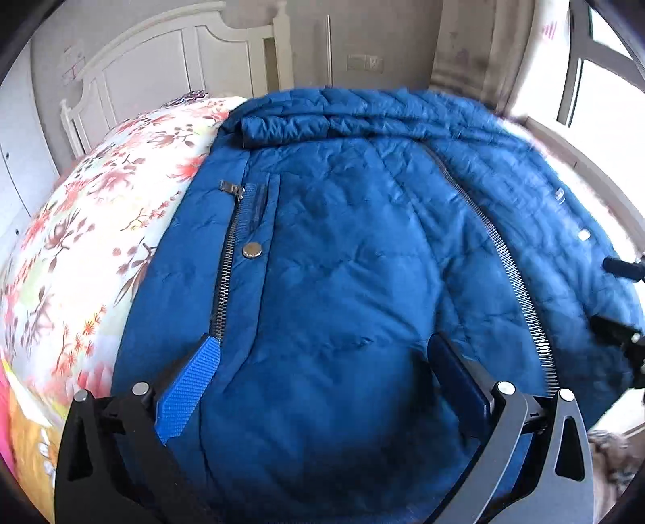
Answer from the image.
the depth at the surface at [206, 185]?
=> 8 in
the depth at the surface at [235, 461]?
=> 3 in
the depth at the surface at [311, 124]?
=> 10 in
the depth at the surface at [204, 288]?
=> 5 in
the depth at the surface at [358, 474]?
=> 3 in
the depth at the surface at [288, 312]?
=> 5 in
